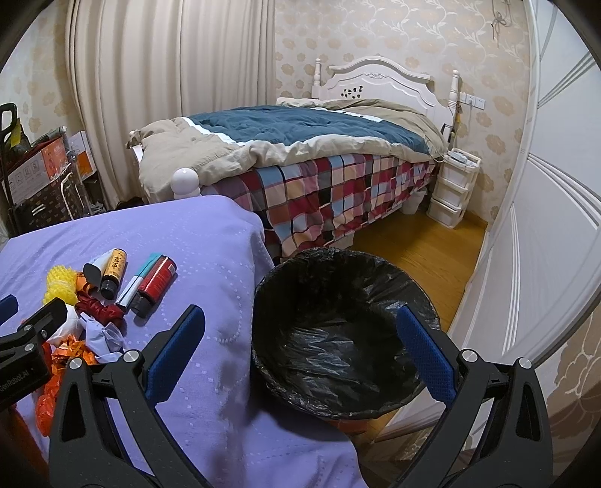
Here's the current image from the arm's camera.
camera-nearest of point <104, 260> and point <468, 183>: Point <104, 260>.
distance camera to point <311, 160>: 664 millimetres.
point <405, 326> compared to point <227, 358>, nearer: Point <405, 326>.
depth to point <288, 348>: 365 millimetres.
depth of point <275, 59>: 1916 millimetres.
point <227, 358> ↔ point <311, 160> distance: 605 millimetres.
